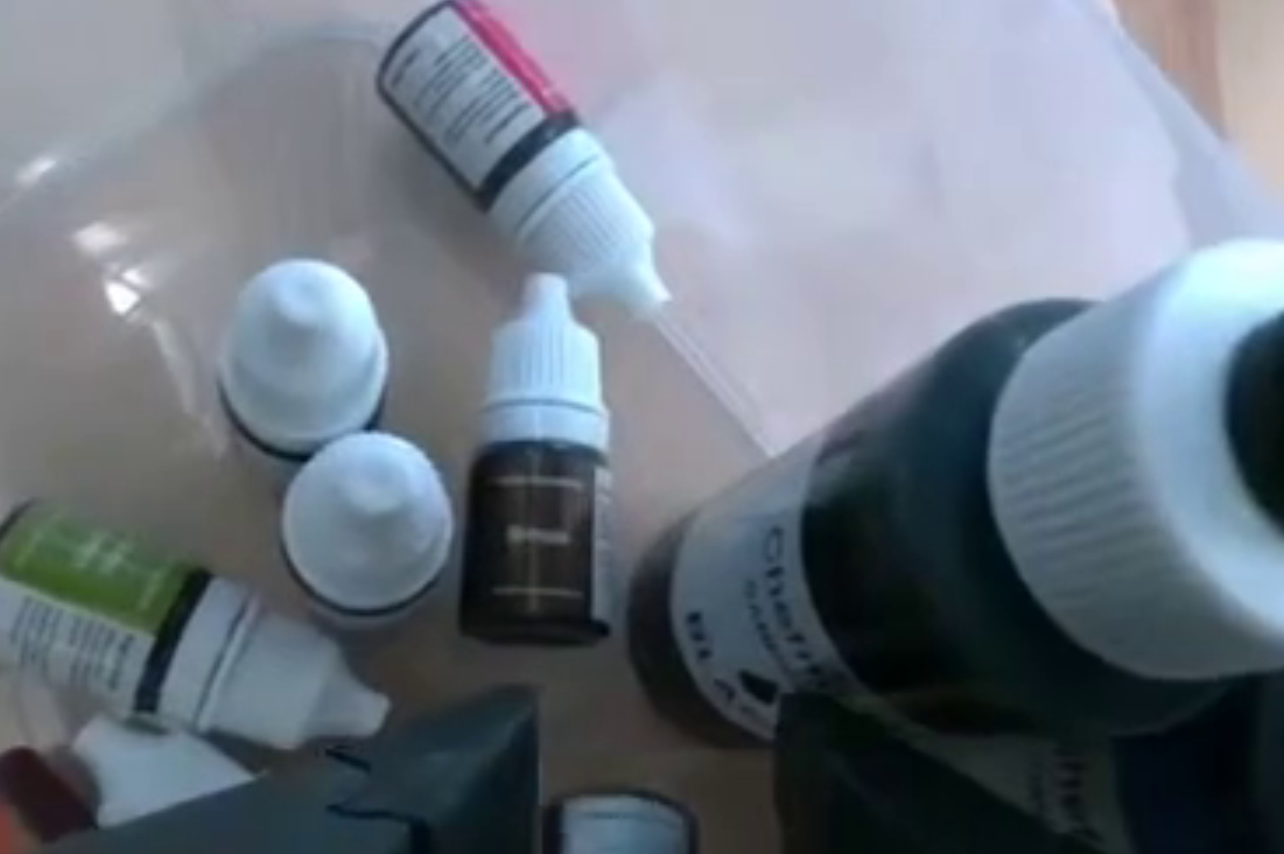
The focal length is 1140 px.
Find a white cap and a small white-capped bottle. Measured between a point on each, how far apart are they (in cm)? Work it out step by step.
White cap: pixel (1191, 593), depth ≈ 6.1 cm
Small white-capped bottle: pixel (369, 519), depth ≈ 12.6 cm
Offset across the image ≈ 5.6 cm
Depth offset = 12.6 - 6.1 = 6.5 cm
Distance = sqrt(offset across the image^2 + depth offset^2) = sqrt(5.6^2 + 6.5^2) = 8.6 cm
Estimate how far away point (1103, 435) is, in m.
0.062
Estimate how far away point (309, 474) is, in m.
0.128
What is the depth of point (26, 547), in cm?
12.8
